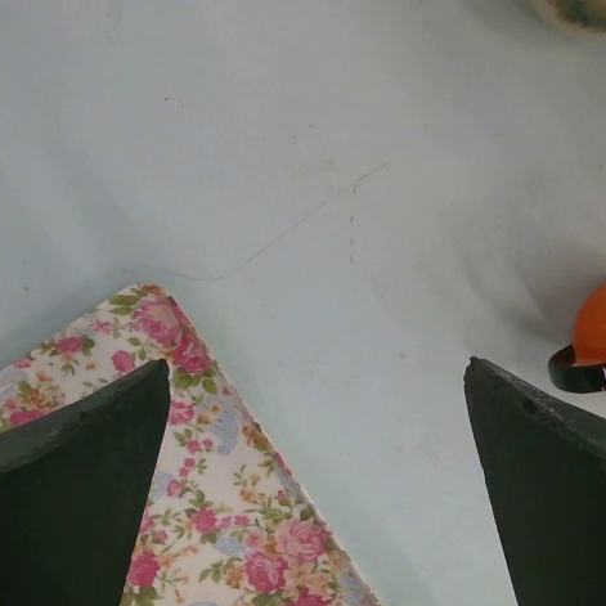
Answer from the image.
- Is the floral cloth located at (203,515) still farther away than 41 mm along the line the tool tip is pointing? (Y/N)
- N.
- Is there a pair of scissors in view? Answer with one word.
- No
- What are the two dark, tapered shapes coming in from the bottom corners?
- They are the fingers of the gripper.
- For alignment with the floral cloth located at (203,515), what lateral step should the arm take? Measure in mm. Use a full sentence.
- With respect to the gripper tips, the lateral displacement of the floral cloth located at (203,515) is 79 mm left.
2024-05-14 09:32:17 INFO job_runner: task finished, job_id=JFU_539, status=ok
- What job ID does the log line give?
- JFU_539
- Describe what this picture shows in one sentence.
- Two dark gripper fingers reach over a pale, scuffed surface with a flat floral-patterned item at the lower left and a partly visible orange and black object at the right edge.
